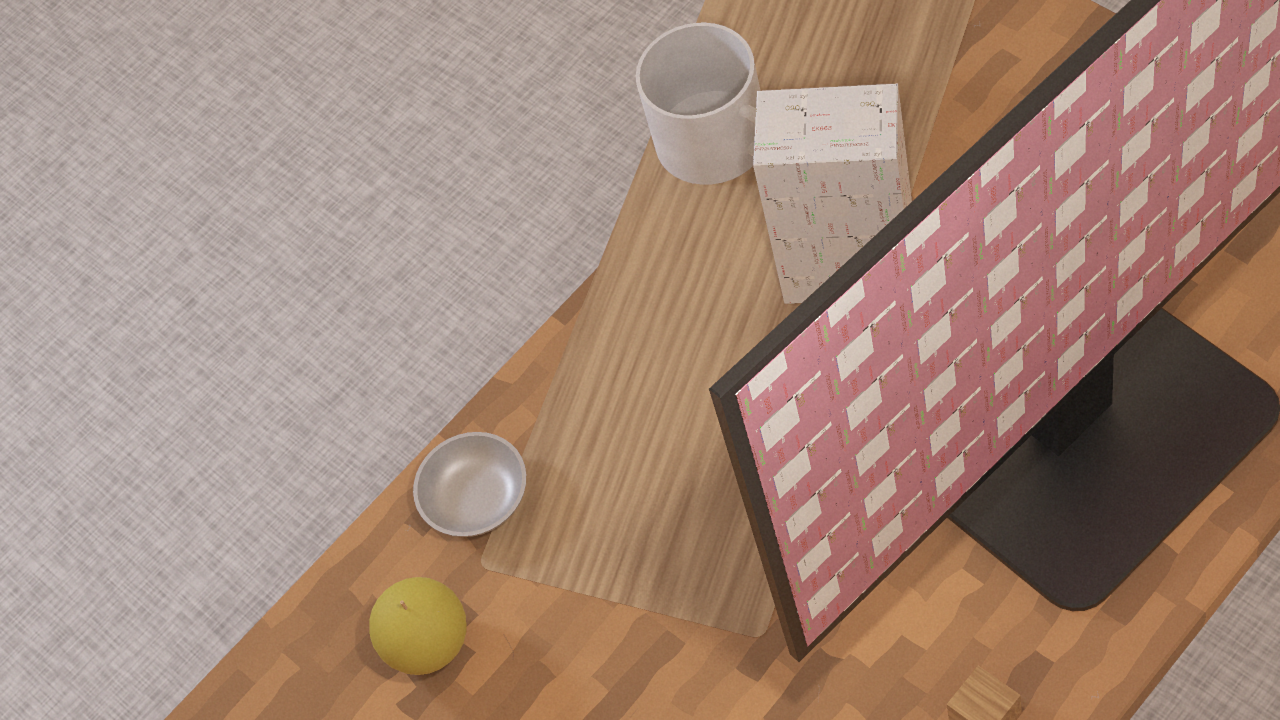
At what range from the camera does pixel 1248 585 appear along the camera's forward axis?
2023 millimetres

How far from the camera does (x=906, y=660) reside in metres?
1.401

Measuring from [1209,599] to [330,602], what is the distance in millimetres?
606

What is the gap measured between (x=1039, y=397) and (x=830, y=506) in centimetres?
20.3

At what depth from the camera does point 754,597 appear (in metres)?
1.443

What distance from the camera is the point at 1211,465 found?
1421mm

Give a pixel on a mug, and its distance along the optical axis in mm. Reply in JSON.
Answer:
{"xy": [697, 86], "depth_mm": 1654}

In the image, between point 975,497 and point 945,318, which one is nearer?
point 945,318

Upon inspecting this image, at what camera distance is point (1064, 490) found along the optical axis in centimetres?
143.1

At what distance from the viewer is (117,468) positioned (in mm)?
2320

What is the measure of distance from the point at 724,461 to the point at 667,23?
1.104 meters

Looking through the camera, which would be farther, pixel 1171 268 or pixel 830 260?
pixel 830 260

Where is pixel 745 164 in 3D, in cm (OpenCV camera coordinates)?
(8.1, -15.0, 161.4)

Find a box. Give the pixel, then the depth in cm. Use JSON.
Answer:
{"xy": [827, 176], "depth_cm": 140.9}

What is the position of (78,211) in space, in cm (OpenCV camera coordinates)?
(-67.1, -17.7, 251.3)

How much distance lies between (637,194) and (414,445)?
0.717 meters

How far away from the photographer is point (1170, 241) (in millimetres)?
1317

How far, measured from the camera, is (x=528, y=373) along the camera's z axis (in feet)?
5.137

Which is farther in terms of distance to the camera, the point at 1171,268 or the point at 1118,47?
the point at 1171,268
